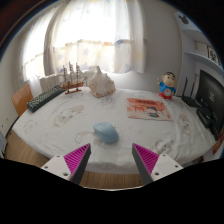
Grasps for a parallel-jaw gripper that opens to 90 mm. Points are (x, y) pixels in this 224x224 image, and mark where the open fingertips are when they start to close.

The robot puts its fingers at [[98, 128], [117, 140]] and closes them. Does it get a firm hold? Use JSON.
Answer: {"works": false, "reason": "finger_hits_object"}

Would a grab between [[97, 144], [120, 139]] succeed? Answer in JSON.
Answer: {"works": false, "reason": "slips"}

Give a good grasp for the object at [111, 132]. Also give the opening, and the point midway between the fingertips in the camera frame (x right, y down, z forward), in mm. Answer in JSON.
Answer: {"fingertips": [[95, 136], [118, 131]], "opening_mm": 87, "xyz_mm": [-17, 80, 301]}

